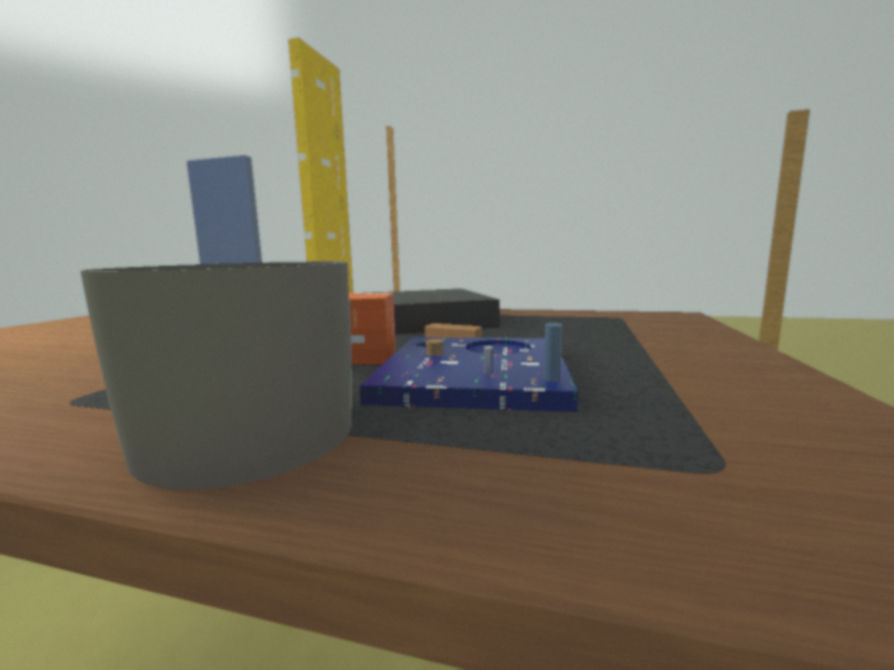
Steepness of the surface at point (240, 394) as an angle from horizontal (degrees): 88
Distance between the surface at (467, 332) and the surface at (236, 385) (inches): 11
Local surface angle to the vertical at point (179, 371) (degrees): 2
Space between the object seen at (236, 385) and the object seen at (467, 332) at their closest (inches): 7
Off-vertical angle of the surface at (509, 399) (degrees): 0
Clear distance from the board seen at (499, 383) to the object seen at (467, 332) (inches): 1
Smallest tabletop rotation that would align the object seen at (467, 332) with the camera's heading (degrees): 63
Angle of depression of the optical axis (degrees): 11
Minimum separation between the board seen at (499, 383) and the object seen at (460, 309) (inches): 3
